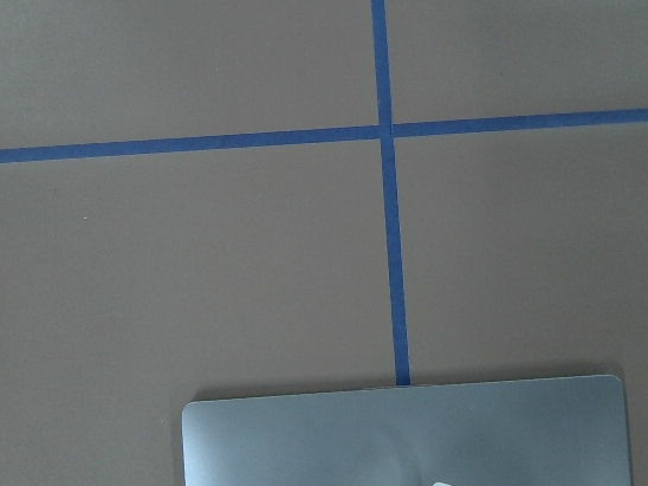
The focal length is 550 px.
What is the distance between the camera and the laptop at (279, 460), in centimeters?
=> 38.2
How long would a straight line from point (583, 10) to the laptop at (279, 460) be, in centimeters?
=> 39.1
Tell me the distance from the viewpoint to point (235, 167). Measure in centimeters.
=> 40.0
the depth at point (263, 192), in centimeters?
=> 39.9
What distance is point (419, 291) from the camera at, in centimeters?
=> 39.8
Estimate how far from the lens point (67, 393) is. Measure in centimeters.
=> 39.0
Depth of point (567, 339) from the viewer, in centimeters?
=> 39.7
